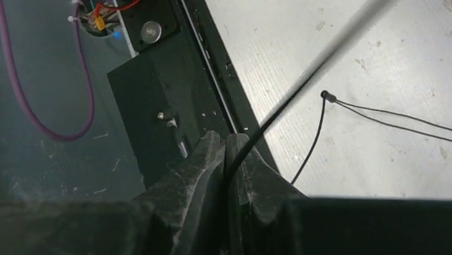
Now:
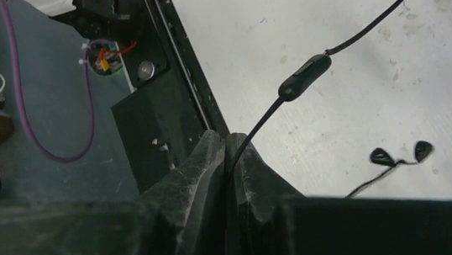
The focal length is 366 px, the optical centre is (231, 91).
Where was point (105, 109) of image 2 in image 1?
[100, 76]
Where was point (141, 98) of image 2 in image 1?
[144, 65]
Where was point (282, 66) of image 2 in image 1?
[319, 33]
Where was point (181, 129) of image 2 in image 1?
[192, 102]
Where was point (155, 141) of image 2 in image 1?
[160, 115]
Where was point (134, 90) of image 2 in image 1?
[135, 55]
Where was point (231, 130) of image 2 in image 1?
[253, 106]
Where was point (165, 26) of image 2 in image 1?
out of view
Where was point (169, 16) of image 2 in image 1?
out of view
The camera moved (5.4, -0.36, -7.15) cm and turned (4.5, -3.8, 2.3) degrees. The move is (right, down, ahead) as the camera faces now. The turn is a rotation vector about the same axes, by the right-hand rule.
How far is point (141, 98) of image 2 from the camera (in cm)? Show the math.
Match in image 1: (144, 65)
Lens distortion: small
Without the rotation = (144, 65) rotated by (-4.5, 3.8, -2.3) degrees = (169, 97)
Disparity in x = 169 − 141 = 28 px
Pixels from centre = 169 − 231 = -62 px
Depth = (focal length × move right − pixels from centre × move ahead) ÷ disparity = (366 × 5.4 − (-62) × (-7.15)) ÷ 28 = (1976.4 − 443.3) ÷ 28 = 1533.1 ÷ 28 = 54.8 cm
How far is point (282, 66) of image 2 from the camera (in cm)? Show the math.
Match in image 1: (319, 33)
Lens distortion: small
Without the rotation = (319, 33) rotated by (-4.5, 3.8, -2.3) degrees = (342, 57)
Disparity in x = 342 − 282 = 60 px
Pixels from centre = 342 − 231 = 111 px
Depth = (focal length × move right − pixels from centre × move ahead) ÷ disparity = (366 × 5.4 − 111 × (-7.15)) ÷ 60 = (1976.4 − (-793.65)) ÷ 60 = 2770.05 ÷ 60 = 46.2 cm
